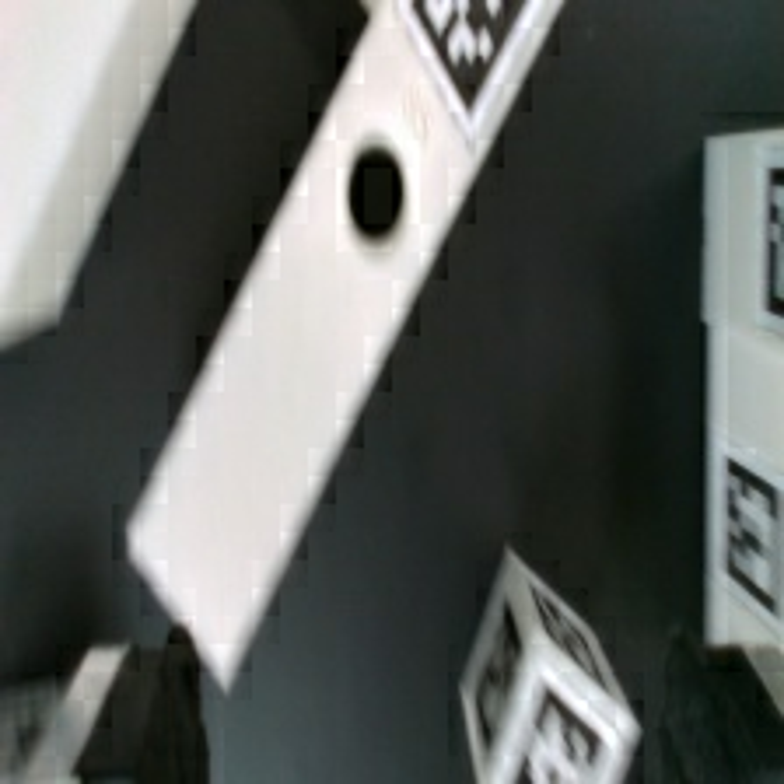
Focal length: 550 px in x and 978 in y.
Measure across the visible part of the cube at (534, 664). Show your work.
Real size ≈ 4.4 cm
Edges: (467, 664), (607, 664)
Size in pixels = 607 − 467 = 140 px
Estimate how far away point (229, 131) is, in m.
0.16
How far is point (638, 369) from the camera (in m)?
0.17
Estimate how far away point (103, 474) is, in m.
0.17
